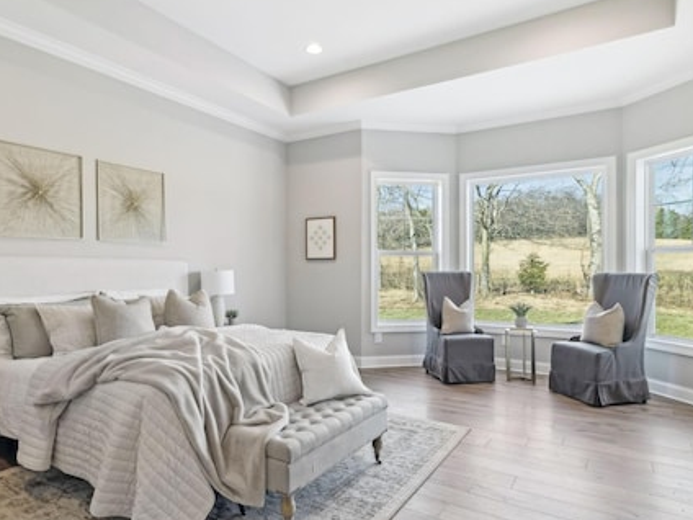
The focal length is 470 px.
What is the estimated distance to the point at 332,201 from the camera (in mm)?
5869

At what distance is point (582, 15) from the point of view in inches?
154

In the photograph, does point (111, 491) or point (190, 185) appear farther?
point (190, 185)

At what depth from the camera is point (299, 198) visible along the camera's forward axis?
608cm

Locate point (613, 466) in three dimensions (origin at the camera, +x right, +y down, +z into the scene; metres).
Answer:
(1.60, 1.26, 2.97)

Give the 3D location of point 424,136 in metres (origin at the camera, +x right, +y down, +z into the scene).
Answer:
(0.92, -1.50, 5.92)

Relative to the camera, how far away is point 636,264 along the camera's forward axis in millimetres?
4992

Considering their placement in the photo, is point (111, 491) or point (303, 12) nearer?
point (111, 491)

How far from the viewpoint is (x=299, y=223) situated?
608 centimetres

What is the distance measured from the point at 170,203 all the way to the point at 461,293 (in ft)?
10.8

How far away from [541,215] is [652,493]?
3574 mm

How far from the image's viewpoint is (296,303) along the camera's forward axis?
606 cm

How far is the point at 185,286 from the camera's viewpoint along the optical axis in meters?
4.57

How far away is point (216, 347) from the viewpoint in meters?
2.51

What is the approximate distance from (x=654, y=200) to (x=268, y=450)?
467 cm

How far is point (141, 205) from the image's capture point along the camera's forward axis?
422 cm

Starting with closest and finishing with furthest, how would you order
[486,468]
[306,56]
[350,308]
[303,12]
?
[486,468]
[303,12]
[306,56]
[350,308]

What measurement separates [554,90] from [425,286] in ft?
7.68

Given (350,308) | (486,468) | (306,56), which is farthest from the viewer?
(350,308)

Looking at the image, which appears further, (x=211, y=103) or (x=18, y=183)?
(x=211, y=103)

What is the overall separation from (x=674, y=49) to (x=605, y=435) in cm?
307

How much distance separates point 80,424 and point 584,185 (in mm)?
5317

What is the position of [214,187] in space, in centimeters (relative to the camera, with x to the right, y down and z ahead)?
(-145, -79, 506)
